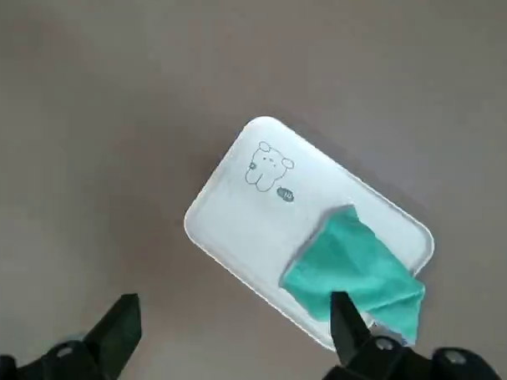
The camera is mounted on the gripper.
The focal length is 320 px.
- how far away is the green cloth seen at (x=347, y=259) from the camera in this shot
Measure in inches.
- ~16.4 inches
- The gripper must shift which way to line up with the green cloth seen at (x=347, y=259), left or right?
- right
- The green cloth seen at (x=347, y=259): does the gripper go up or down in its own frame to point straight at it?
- down
